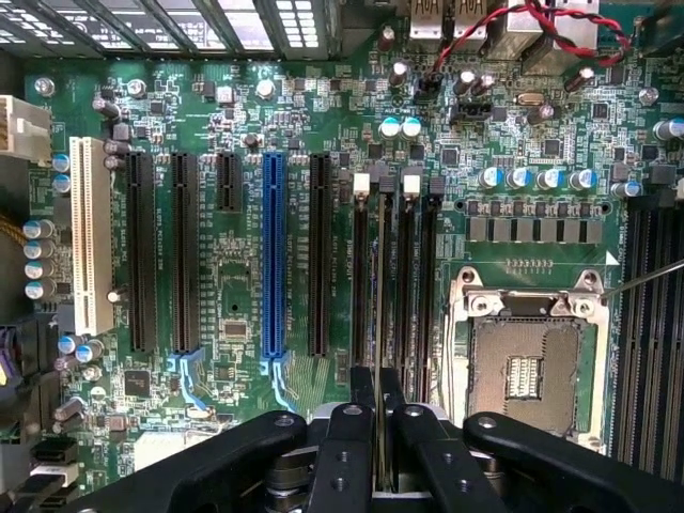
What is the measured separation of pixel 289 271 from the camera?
0.639ft

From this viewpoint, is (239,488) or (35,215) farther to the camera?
(35,215)

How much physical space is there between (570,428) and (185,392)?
178 mm

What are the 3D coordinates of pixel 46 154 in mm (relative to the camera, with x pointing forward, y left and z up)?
(188, 133, 48)

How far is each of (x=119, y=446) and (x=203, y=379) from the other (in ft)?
0.177

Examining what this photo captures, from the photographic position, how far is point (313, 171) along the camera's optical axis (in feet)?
0.598

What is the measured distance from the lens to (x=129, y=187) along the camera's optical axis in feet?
0.603

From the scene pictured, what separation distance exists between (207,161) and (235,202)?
0.025m

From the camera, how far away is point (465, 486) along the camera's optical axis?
0.076 metres

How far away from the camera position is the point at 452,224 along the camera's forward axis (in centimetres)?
19.2

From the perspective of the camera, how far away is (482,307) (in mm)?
191

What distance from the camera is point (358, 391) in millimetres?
131

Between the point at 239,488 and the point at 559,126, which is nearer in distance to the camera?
the point at 239,488

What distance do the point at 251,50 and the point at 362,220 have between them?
8.8 centimetres

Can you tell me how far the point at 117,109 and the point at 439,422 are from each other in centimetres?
18.7

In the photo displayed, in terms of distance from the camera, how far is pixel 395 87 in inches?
7.38

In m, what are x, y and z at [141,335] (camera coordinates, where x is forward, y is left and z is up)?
(0.188, 0.090, -0.033)

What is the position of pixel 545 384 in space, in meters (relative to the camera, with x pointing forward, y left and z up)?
(0.195, -0.095, -0.057)

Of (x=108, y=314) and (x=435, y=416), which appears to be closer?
(x=435, y=416)

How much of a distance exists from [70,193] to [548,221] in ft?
0.711

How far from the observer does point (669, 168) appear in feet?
0.605
